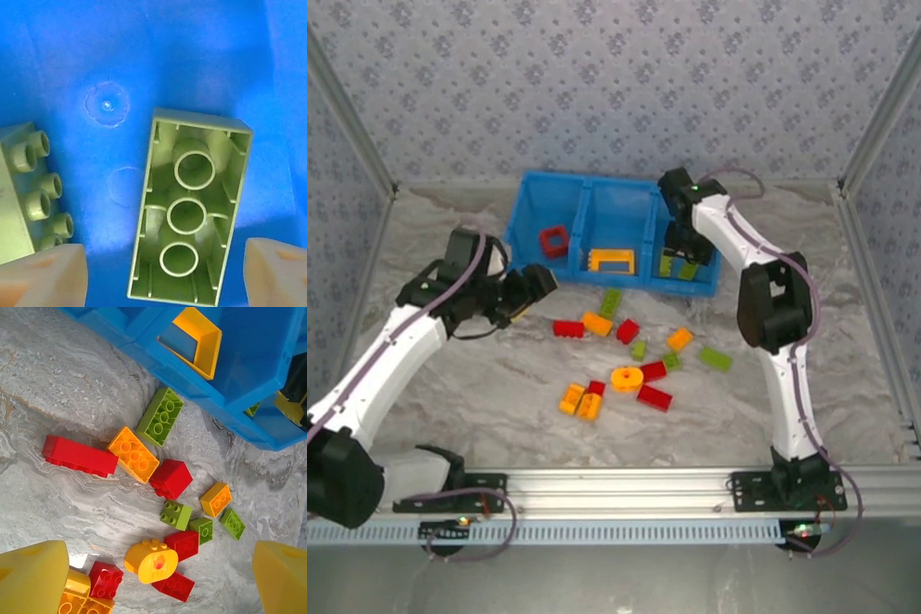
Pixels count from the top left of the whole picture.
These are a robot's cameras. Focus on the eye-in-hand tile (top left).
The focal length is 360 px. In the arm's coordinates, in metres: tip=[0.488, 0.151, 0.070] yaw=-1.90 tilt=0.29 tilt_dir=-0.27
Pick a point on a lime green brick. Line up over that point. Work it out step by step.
Lime green brick: pixel (189, 209)
Going straight down, the gripper lands at: (165, 220)
Offset right in the picture ≈ 0.009 m
Offset up in the picture ≈ 0.002 m
Picture right, in the arm's axes = (cos(yaw), sin(yaw)) = (cos(-1.90), sin(-1.90)) = (-0.323, -0.946)
Picture up, in the arm's axes = (-sin(yaw), cos(yaw)) = (0.946, -0.323)
Move = offset right × picture right + offset up × picture up = 0.009 × (-0.323, -0.946) + 0.002 × (0.946, -0.323) = (-0.001, -0.009) m
Target = tip + move = (0.488, 0.151) + (-0.001, -0.009) = (0.487, 0.142) m
Length of the move = √((-0.001)² + (-0.009)²) = 0.009 m
Lined up to begin with (within 0.02 m)? 0.009 < 0.02, so yes
